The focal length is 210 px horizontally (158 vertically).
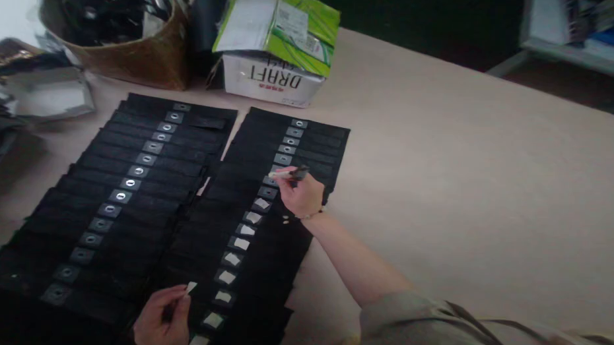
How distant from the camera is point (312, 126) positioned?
551 millimetres

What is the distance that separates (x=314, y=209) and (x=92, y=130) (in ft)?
1.775

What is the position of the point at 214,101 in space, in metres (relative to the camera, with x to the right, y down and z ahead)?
(-0.234, -0.239, 0.491)

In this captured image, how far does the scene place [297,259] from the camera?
0.440 m

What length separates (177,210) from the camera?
0.391 m

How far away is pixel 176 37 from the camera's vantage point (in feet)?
1.232

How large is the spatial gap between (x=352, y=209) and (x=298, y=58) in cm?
43.6

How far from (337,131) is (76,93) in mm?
605

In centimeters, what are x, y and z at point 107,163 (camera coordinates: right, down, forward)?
(-42.8, -2.8, 37.4)

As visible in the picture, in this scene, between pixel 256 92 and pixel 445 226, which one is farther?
pixel 445 226

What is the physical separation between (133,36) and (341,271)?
2.264 feet

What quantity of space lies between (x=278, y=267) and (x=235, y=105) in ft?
1.664

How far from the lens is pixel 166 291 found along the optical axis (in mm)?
290

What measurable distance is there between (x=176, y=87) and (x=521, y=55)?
1.887 meters

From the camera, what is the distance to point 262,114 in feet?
1.707

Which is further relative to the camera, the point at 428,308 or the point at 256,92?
the point at 256,92

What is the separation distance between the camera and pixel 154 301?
27.3 cm

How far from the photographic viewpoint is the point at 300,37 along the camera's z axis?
432mm

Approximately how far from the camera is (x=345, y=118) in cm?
58.7

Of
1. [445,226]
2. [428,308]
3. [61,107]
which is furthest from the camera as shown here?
[445,226]

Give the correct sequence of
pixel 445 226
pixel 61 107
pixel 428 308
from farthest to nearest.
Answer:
pixel 445 226, pixel 61 107, pixel 428 308

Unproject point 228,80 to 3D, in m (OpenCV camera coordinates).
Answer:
(-0.176, -0.279, 0.447)

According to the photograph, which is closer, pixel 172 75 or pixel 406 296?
pixel 406 296
